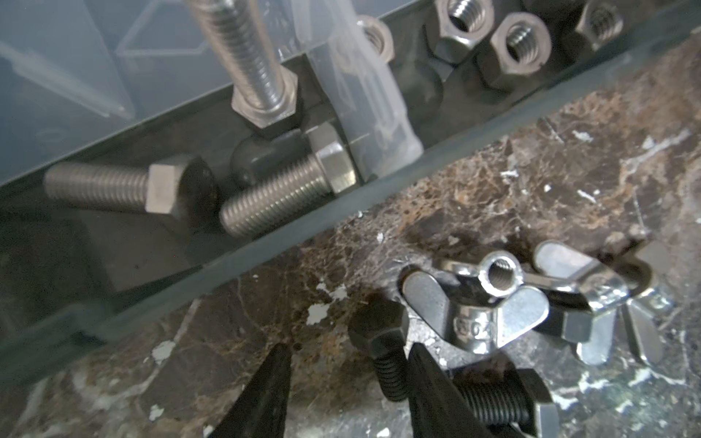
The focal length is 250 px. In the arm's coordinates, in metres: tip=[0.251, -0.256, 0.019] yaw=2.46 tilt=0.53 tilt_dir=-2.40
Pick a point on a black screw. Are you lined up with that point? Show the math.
Black screw: at (382, 352)
Going straight down, the gripper lands at: (343, 346)
Offset right in the image ≈ 0.013 m
Offset up in the image ≈ 0.005 m, ignoring height (the point only appears below the landing spot because of the viewpoint)
Image right, in the arm's axes = (cos(yaw), sin(yaw)) = (cos(2.46), sin(2.46)) = (-0.777, 0.630)
Image up, in the arm's axes = (-sin(yaw), cos(yaw)) = (-0.630, -0.777)
Move = offset right · image right + offset up · image up = 0.013 · (-0.777, 0.630) + 0.005 · (-0.630, -0.777) = (-0.013, 0.004) m
Goal = tip + move = (0.251, -0.256) + (-0.013, 0.004) = (0.238, -0.252) m
Distance to move = √((-0.013)² + 0.004²) = 0.014 m
Lined up (within 0.02 m)? 0.014 < 0.02, so yes
